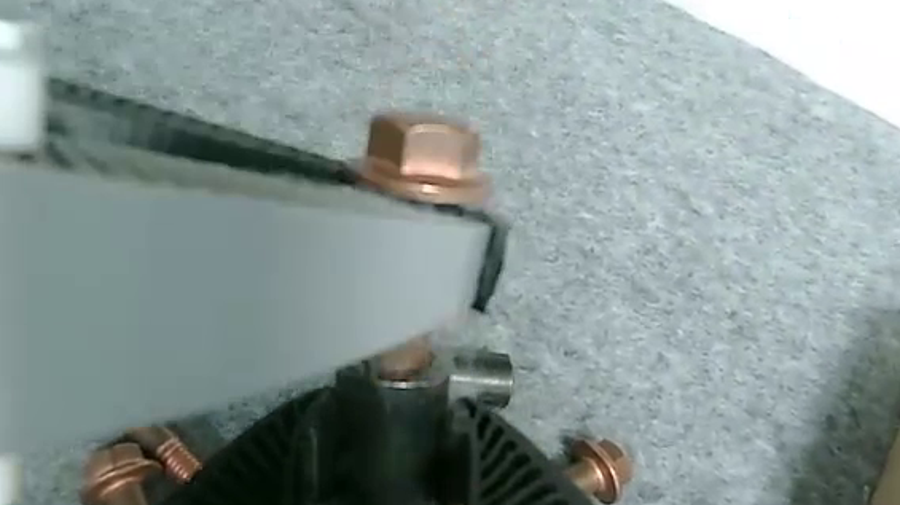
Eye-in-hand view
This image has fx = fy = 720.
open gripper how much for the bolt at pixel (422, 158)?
1.5 centimetres.
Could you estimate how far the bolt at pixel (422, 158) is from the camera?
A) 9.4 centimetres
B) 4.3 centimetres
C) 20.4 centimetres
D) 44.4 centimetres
A)
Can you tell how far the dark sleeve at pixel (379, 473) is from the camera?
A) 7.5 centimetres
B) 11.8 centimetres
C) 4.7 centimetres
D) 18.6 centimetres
B)
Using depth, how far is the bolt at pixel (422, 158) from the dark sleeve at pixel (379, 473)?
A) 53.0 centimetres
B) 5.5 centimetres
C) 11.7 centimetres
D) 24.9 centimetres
B)
